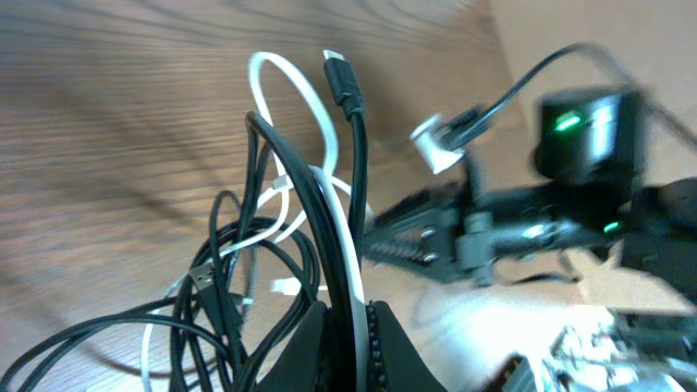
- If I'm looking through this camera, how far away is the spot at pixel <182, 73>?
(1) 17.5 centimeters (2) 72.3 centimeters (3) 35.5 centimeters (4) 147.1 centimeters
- 3
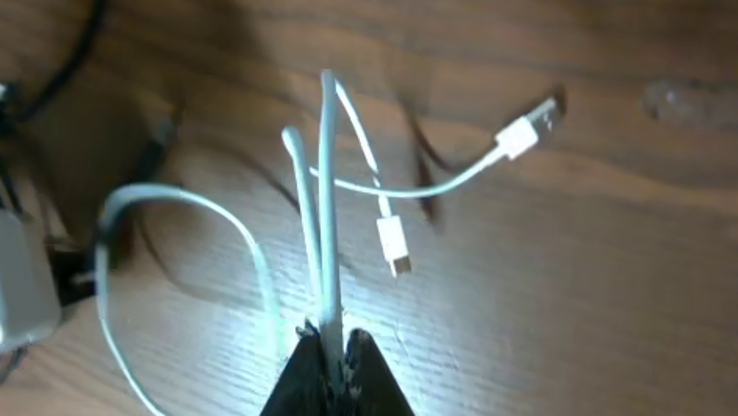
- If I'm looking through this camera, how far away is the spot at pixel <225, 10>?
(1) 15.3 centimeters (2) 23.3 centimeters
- 2
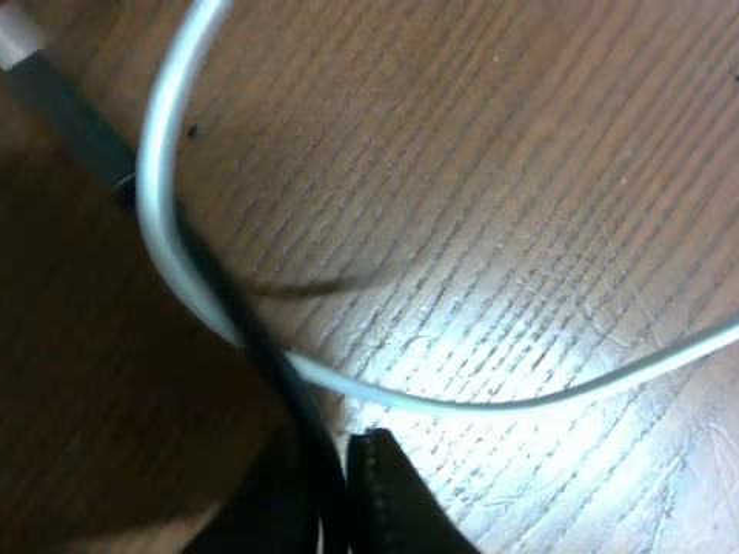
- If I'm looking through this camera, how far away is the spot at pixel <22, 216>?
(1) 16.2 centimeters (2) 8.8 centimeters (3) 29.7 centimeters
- 2
